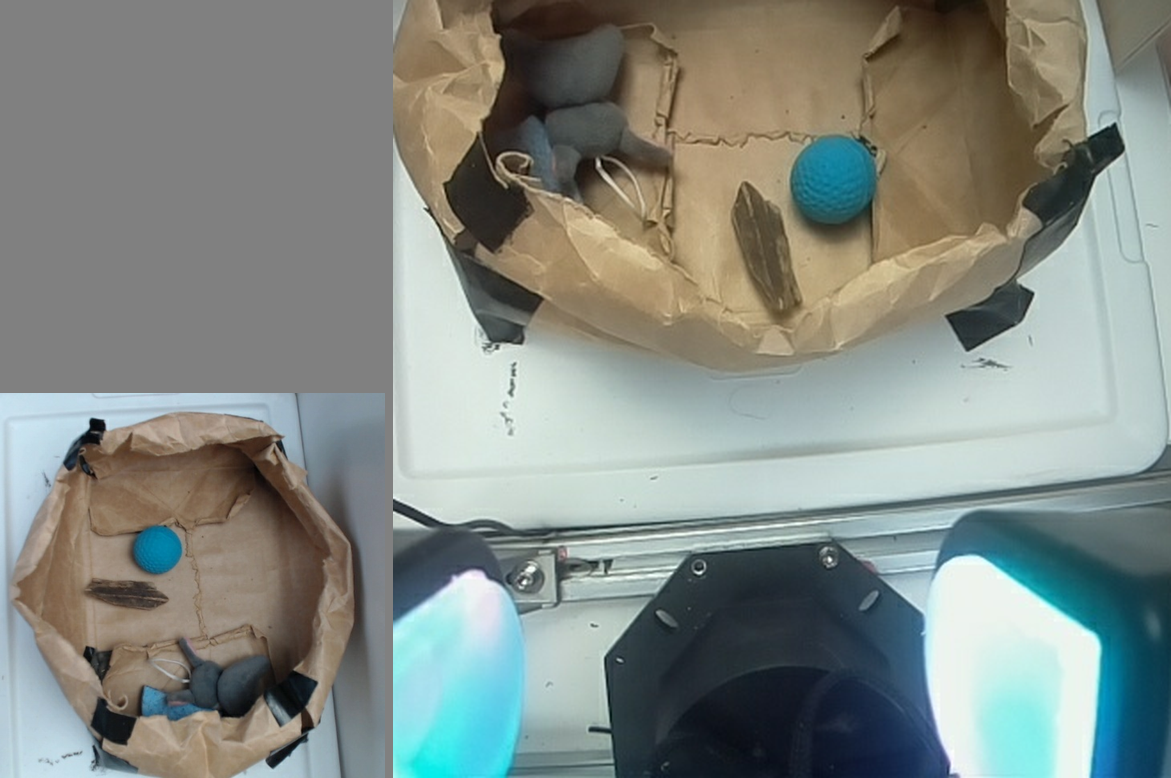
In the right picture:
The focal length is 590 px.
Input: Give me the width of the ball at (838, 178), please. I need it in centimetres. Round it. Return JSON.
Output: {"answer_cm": 4}
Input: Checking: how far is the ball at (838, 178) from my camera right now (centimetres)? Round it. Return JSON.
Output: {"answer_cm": 26}
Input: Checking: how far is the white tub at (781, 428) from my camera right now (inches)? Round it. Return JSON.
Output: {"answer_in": 11}
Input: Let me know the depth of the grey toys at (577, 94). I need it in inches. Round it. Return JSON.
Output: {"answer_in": 11}
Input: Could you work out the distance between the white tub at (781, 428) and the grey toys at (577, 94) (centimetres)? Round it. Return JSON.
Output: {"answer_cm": 18}
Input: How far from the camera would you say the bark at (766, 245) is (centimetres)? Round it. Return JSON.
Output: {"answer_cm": 28}
